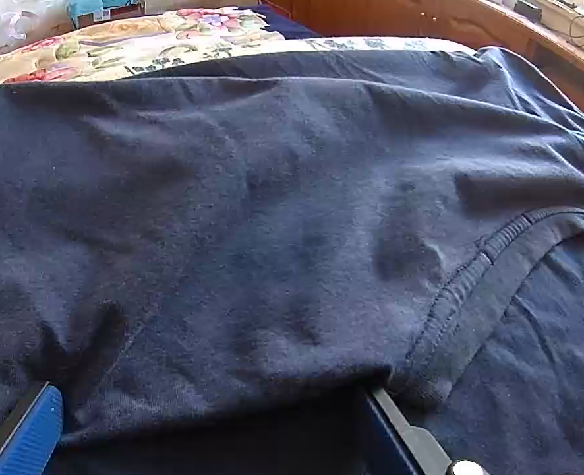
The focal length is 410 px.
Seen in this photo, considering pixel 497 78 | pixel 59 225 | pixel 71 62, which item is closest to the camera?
pixel 59 225

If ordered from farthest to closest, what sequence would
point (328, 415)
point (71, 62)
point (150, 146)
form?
point (71, 62), point (150, 146), point (328, 415)

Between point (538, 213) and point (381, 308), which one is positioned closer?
point (381, 308)

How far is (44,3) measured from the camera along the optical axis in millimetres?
1331

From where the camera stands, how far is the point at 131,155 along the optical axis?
15.2cm

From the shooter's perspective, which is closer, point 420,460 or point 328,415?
point 420,460

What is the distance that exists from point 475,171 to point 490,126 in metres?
0.07

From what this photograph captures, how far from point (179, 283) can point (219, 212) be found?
3.1cm

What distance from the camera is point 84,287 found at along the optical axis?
0.11 m

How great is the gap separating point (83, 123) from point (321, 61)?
154 millimetres

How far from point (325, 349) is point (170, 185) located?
3.18 inches

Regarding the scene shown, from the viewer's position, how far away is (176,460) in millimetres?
91

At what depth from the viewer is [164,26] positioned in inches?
41.80

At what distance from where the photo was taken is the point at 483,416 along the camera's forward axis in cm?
11.0

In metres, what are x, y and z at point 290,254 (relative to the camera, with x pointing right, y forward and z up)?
(-0.001, 0.136, -0.006)

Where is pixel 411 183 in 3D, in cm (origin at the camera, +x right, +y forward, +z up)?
(5.3, 17.3, 2.4)

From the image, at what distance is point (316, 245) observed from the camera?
140mm

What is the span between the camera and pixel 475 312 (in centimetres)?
13.5

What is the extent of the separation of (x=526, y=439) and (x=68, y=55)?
1169 millimetres

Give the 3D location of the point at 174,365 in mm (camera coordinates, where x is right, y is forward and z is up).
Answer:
(-32, 104, -35)

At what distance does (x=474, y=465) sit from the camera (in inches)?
2.78

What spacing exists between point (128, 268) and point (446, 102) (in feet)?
0.65

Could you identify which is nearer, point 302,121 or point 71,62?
point 302,121
